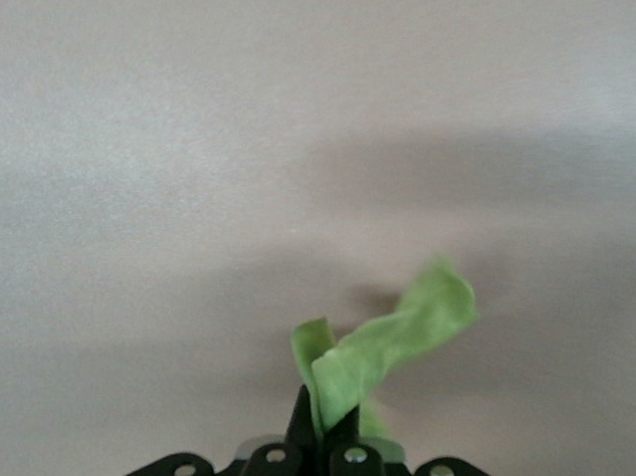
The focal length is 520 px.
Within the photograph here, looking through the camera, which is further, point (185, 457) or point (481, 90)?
point (481, 90)

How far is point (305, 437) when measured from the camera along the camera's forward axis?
0.430ft

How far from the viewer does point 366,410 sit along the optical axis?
0.206 m

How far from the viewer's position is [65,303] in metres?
0.210

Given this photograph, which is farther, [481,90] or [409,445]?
[409,445]

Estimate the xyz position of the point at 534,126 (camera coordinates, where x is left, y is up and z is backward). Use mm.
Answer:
(-82, 42, -191)

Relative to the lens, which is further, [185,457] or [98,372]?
[98,372]

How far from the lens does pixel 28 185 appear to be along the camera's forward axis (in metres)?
0.203

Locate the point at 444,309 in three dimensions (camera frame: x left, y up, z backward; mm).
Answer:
(-41, -23, -164)

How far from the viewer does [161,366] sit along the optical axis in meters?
0.212

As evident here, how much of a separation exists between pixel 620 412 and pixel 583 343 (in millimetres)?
35

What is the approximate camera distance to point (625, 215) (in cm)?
19.4

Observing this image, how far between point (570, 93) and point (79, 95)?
0.599ft

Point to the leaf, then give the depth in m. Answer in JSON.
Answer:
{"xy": [392, 345], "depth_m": 0.153}

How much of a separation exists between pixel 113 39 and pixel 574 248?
0.191 metres

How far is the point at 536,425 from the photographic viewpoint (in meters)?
0.209

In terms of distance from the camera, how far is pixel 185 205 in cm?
20.2

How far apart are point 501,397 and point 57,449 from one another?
18.2cm
